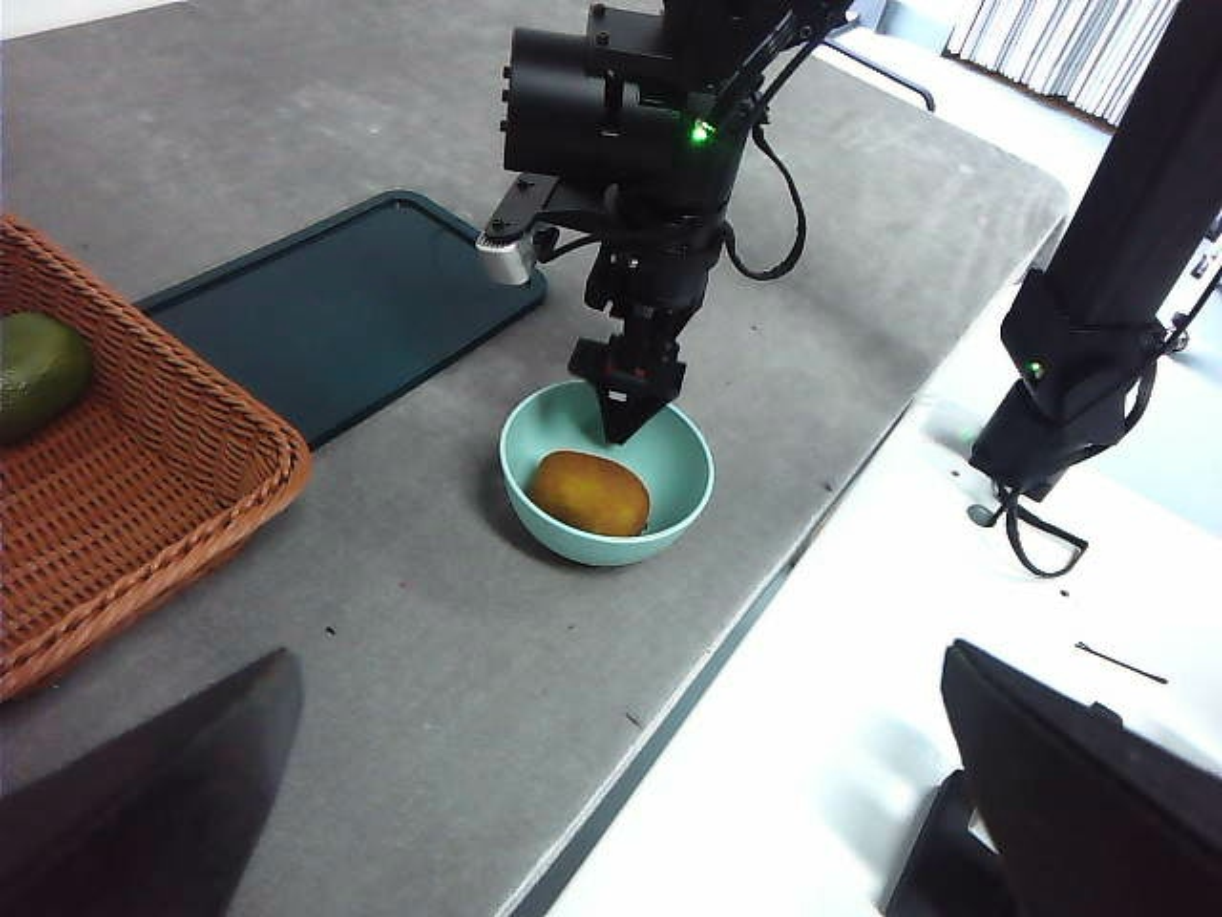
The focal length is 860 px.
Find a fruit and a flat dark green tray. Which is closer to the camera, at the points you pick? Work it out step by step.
Fruit: at (589, 490), depth: about 47.7 cm
Flat dark green tray: at (354, 308), depth: about 59.3 cm
Compare the depths: 47.7 < 59.3
Closer to the camera: fruit
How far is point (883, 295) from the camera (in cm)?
73.6
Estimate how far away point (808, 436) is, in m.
0.602
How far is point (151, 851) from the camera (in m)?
0.091
